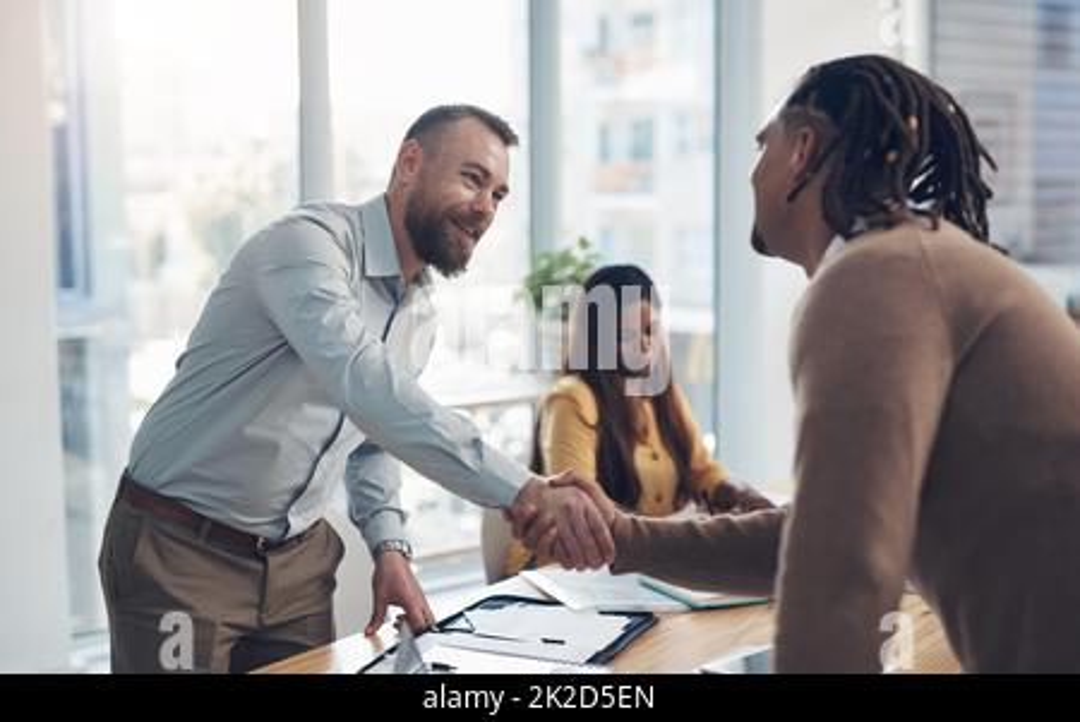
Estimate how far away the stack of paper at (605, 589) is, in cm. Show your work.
Edges: (520, 573), (689, 610)
Real size: about 29.3 cm
Apparent size = sqrt((689 - 520)^2 + (610 - 573)^2) = 173 px
Focal length: about 1280 px
Distance from the camera = focal length * real size / apparent size = 1280 * 29.3 / 173 = 216.8 cm
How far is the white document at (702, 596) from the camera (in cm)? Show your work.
Edges: (639, 579), (767, 602)
Real size: about 21.5 cm
Apparent size = sqrt((767 - 639)^2 + (602 - 579)^2) = 130 px
Distance from the camera = focal length * real size / apparent size = 1280 * 21.5 / 130 = 211.7 cm
